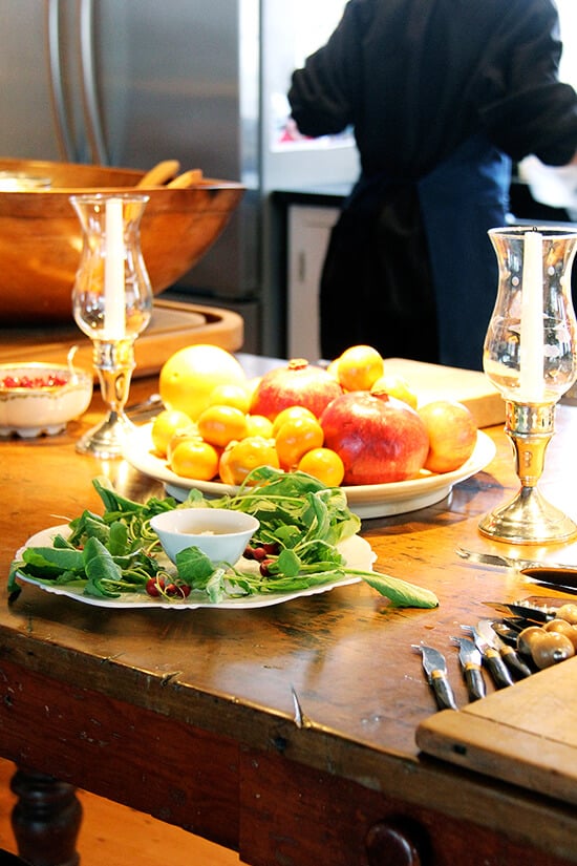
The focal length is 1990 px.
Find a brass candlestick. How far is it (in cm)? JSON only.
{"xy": [110, 304], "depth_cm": 216.7}
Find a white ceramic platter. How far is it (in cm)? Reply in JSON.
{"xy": [356, 497], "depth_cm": 185.6}
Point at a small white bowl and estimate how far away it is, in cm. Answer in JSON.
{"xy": [206, 532], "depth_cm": 167.9}
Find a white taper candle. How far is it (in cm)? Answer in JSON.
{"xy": [532, 320], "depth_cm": 177.4}
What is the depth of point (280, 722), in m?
1.459
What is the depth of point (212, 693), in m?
1.498
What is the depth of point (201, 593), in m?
1.639
